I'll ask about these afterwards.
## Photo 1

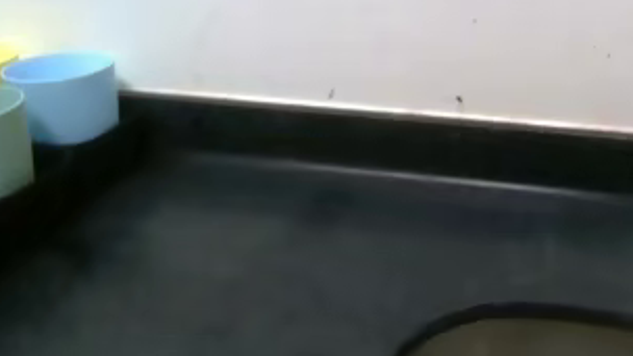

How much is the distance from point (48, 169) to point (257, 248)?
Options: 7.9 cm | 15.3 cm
15.3 cm
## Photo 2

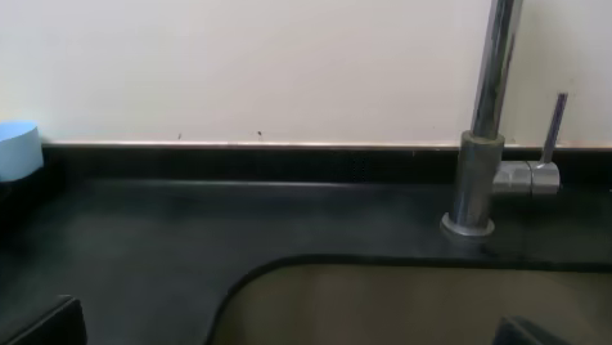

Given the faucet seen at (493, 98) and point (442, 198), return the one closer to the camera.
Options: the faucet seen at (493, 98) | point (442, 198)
the faucet seen at (493, 98)
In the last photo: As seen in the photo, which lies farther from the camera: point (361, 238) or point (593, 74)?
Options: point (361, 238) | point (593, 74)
point (593, 74)
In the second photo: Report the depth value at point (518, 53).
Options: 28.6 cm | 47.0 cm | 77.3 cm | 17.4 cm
47.0 cm
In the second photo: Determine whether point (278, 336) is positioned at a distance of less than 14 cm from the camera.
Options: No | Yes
No
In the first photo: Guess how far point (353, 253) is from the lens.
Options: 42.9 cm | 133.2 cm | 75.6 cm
42.9 cm
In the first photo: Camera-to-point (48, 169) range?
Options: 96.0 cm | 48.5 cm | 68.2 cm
48.5 cm
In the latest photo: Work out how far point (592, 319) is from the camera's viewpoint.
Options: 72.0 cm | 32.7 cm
32.7 cm
